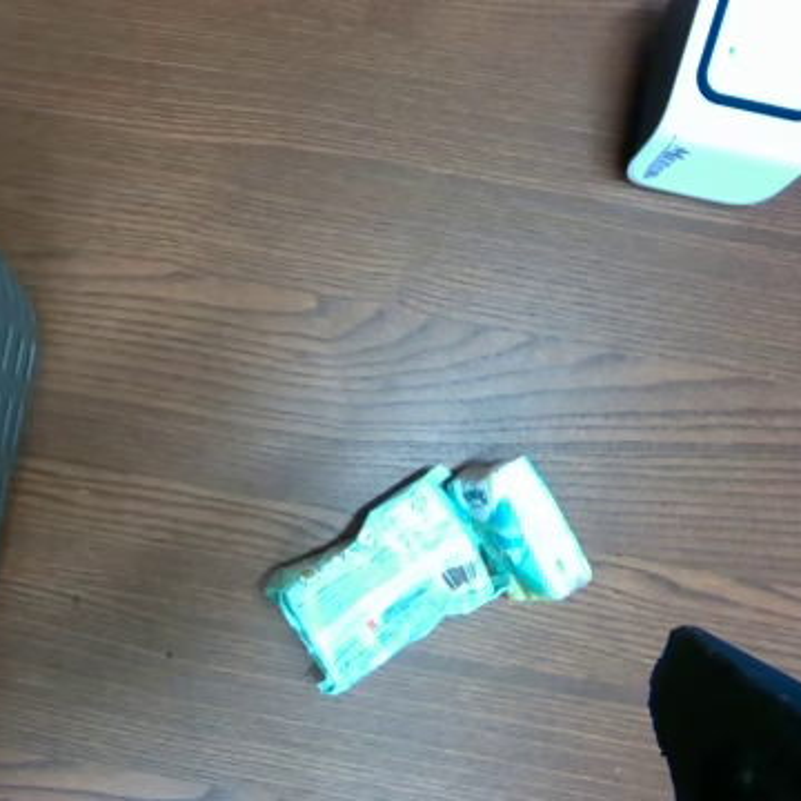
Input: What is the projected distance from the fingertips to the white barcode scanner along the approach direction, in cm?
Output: 34.7 cm
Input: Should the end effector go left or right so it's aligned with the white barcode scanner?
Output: right
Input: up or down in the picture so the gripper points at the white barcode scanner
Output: up
